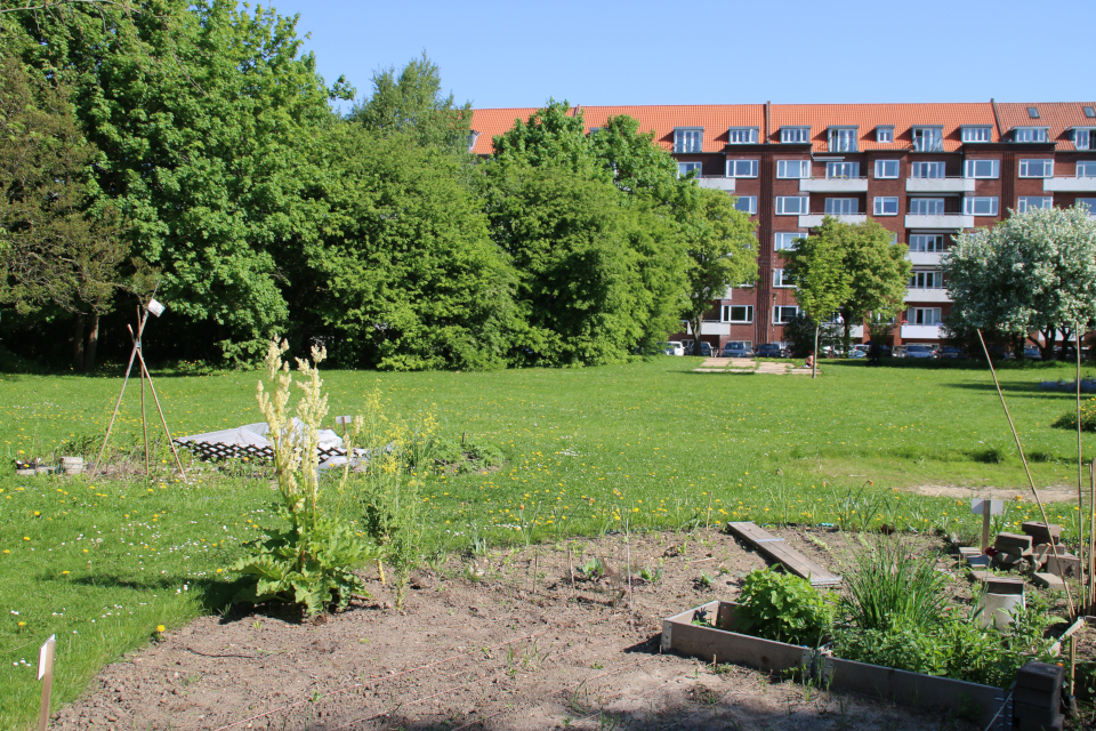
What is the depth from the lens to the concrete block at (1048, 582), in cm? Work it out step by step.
Edge pixels: (1030, 577), (1064, 584)
True size across the line of sight ≈ 23.0 cm
Size in the image = √((1064 - 1030)² + (584 - 577)²) = 35 px
Focal length ≈ 790 px
Depth = focal length × true size / size in the image = 790 × 23.0 / 35 = 519.1 cm
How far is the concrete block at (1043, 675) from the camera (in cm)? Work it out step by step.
Edge pixels: (1017, 671), (1063, 680)
True size across the line of sight ≈ 19.7 cm
Size in the image = √((1063 - 1017)² + (680 - 671)²) = 47 px
Depth = focal length × true size / size in the image = 790 × 19.7 / 47 = 331.1 cm
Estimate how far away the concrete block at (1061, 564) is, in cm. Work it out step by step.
Edge pixels: (1046, 566), (1079, 566)
True size across the line of sight ≈ 22.3 cm
Size in the image = 1079 - 1046 = 33 px
Depth = focal length × true size / size in the image = 790 × 22.3 / 33 = 533.8 cm
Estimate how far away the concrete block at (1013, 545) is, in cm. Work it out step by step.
Edge pixels: (994, 543), (1032, 549)
True size across the line of sight ≈ 26.9 cm
Size in the image = √((1032 - 994)² + (549 - 543)²) = 38 px
Depth = focal length × true size / size in the image = 790 × 26.9 / 38 = 559.2 cm
